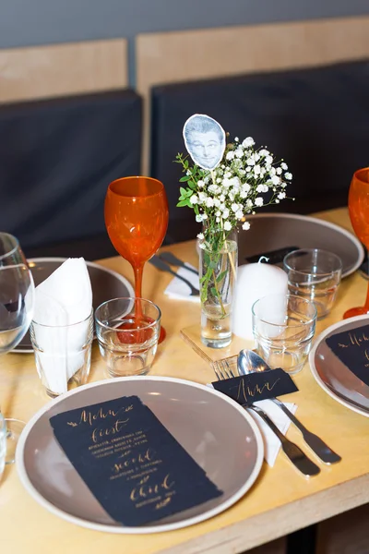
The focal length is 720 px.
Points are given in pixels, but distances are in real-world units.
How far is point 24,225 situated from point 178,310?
106 centimetres

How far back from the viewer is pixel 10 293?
3.00ft

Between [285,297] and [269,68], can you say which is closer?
[285,297]

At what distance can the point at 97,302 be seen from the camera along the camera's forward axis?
4.33 feet

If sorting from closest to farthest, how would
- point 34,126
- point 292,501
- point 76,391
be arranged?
point 292,501 → point 76,391 → point 34,126

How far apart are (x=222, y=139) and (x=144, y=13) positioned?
1576mm

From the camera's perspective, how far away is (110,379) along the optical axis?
1050 mm

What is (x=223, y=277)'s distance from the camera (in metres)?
1.13

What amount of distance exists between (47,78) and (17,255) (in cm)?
155

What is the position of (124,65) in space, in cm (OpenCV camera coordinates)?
(-20, -71, 242)

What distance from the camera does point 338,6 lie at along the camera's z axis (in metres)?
2.73

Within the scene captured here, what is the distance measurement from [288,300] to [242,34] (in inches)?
63.8

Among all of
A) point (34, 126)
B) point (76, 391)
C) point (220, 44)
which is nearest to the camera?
point (76, 391)

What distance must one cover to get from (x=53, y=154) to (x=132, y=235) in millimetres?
1094

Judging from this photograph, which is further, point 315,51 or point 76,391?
point 315,51

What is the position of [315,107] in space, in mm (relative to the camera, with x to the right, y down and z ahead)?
(455, -586, 2482)

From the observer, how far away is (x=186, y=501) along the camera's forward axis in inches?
32.8

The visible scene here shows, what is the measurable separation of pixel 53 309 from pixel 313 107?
168 centimetres

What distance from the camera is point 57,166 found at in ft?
7.19

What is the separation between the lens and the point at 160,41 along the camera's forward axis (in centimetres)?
242

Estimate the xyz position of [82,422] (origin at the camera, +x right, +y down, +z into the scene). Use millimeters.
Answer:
(-137, 195, 963)

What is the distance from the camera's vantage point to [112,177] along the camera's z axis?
2.28 metres
